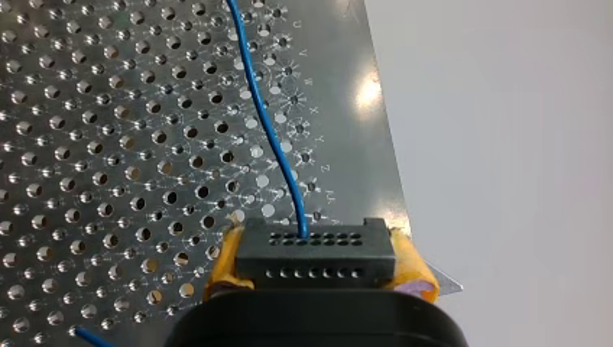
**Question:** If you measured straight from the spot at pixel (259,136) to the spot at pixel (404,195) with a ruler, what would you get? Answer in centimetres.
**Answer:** 10.7

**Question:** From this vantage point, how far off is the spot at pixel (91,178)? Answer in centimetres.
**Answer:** 27.6

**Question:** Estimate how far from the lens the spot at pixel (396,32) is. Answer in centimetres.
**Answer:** 30.8

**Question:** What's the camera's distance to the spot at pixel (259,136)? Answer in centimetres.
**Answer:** 28.8

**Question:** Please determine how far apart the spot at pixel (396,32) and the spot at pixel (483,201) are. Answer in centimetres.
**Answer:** 13.4

